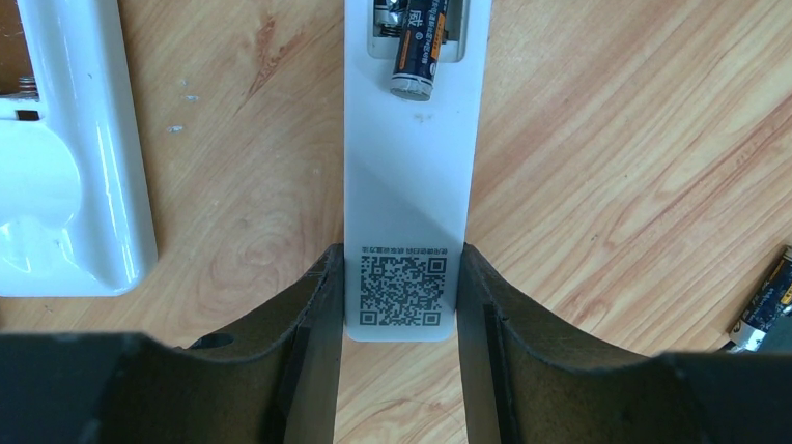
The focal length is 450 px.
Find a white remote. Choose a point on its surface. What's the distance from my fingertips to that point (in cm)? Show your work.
Where the fingertips would meet: at (403, 252), depth ≈ 14.9 cm
White remote: at (407, 175), depth ≈ 12.2 cm
Forward = object depth - fingertip depth = 12.2 - 14.9 = -2.7 cm
Right of the fingertips ≈ 0.2 cm
Down from the fingertips ≈ -2.4 cm
Straight-line distance = √(forward² + right² + down²) = √((-2.7)² + 0.2² + (-2.4)²) = 3.6 cm
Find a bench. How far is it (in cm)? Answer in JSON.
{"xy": [623, 102], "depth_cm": 14.4}
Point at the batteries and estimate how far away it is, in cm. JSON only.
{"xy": [421, 35], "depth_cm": 10.5}
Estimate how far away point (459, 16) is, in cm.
11.0
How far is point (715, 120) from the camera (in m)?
0.149
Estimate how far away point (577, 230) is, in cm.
15.8
